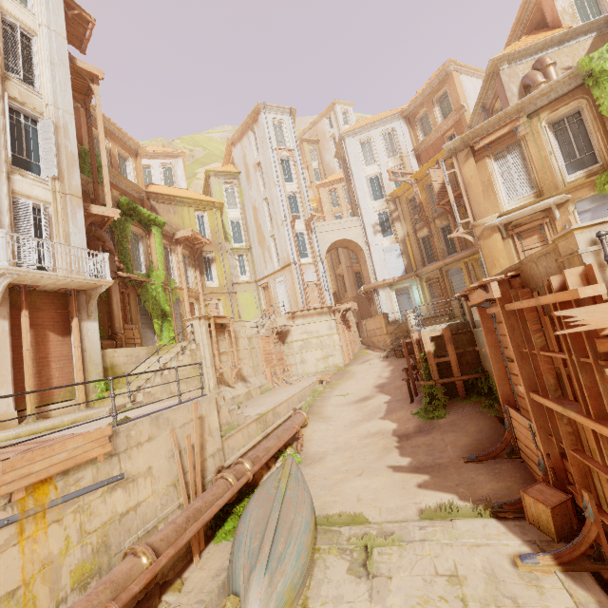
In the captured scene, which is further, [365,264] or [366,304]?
[366,304]

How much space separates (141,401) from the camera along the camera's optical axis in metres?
10.3

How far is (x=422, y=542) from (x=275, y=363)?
1588 centimetres

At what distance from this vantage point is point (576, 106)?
12930mm

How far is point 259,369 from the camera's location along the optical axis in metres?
19.5

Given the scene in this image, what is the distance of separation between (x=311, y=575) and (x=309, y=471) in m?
4.01

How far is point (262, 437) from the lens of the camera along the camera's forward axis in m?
11.3

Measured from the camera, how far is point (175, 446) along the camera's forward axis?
23.5 feet

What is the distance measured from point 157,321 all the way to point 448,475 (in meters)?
17.0

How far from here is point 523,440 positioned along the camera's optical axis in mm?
7316

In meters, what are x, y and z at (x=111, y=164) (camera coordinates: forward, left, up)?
(21.50, 13.61, 9.84)

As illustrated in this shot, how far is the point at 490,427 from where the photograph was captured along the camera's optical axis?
9.39 metres

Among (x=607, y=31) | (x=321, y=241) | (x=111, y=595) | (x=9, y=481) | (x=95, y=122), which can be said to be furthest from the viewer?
(x=321, y=241)

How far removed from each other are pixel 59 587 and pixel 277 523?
3.56 metres

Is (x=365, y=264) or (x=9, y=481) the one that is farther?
(x=365, y=264)

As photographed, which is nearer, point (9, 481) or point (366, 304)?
point (9, 481)

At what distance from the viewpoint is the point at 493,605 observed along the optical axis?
479 cm

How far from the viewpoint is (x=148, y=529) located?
607 cm

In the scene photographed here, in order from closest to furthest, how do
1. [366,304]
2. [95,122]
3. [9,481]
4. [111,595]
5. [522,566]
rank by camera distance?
[9,481] → [111,595] → [522,566] → [95,122] → [366,304]

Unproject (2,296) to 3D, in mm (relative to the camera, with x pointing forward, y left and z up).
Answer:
(9320, 9247, 218)

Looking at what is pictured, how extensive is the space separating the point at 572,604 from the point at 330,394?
13.9m

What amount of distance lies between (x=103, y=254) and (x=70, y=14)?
559 inches

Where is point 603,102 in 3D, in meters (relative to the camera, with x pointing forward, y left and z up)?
(11.81, -11.65, 7.84)
